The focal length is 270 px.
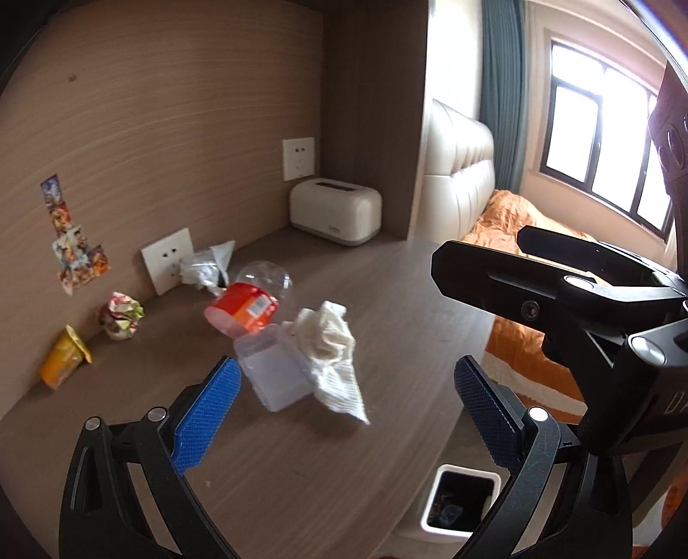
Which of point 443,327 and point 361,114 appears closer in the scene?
point 443,327

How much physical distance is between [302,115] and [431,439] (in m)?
0.555

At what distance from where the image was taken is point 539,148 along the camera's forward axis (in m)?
1.569

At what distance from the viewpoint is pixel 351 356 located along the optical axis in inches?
10.99

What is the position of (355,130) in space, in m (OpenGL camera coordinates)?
(0.021, 0.307, -0.450)

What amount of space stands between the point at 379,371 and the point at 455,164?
0.820m

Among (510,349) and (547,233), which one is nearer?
(547,233)

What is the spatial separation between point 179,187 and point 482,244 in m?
1.157

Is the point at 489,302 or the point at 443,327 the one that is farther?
the point at 443,327

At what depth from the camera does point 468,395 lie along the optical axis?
0.092m

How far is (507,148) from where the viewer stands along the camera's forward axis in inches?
65.09

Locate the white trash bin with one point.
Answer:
(460,502)

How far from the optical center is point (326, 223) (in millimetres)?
468

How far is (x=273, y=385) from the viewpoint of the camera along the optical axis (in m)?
0.241

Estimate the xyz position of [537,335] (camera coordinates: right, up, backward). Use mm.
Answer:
(605, -149, -663)

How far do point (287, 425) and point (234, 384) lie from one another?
13.5cm

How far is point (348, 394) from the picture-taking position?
0.232 m

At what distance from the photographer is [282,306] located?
341 mm
